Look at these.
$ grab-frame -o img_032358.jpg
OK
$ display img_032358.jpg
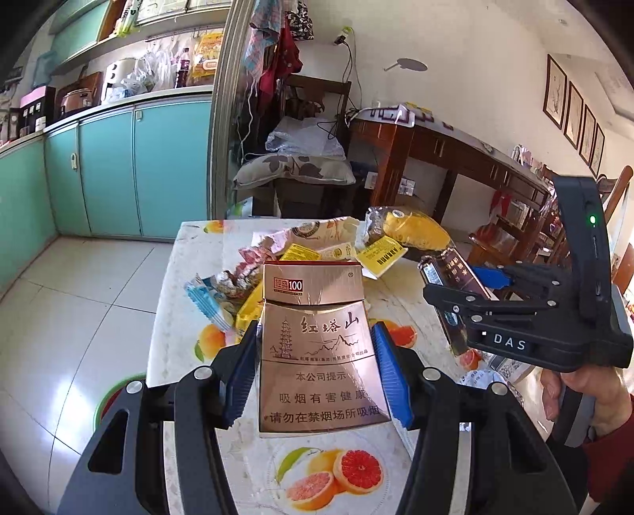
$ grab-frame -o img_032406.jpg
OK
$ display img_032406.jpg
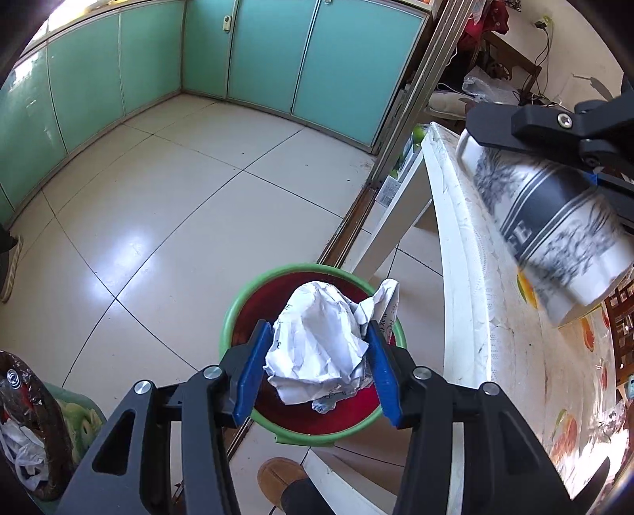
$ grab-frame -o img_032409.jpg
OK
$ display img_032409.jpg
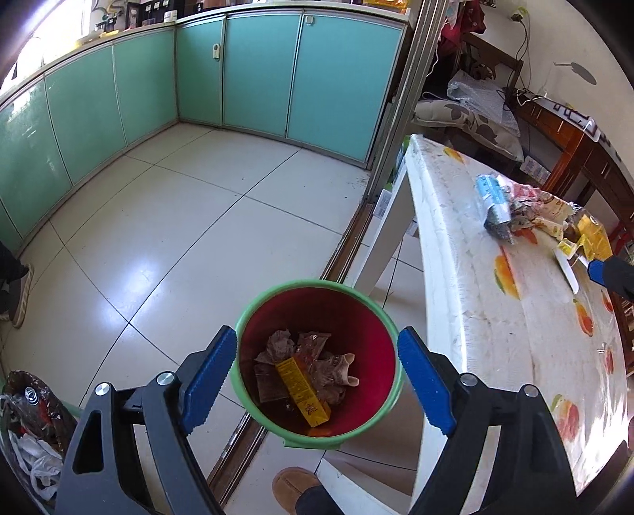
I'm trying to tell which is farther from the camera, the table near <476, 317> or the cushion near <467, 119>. cushion
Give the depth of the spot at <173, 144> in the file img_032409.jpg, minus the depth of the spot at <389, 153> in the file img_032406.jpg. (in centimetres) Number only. 30.4
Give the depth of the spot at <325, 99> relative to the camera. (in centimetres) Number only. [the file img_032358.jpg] 119.2
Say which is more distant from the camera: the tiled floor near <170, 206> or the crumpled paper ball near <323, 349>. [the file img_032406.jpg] tiled floor
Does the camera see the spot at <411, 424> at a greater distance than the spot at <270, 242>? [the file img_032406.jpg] nope
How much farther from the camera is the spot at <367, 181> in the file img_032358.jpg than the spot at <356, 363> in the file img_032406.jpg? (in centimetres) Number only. 112.3
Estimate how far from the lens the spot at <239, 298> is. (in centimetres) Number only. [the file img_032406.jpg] 29.0
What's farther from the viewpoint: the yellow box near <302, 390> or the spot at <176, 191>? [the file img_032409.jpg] spot at <176, 191>
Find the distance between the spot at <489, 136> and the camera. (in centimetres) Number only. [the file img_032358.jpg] 135.2
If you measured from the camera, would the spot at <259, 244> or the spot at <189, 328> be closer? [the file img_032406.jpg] spot at <189, 328>
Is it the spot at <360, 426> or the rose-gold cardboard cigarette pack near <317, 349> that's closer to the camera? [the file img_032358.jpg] spot at <360, 426>
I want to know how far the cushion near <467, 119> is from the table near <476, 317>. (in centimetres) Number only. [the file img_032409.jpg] 89.5
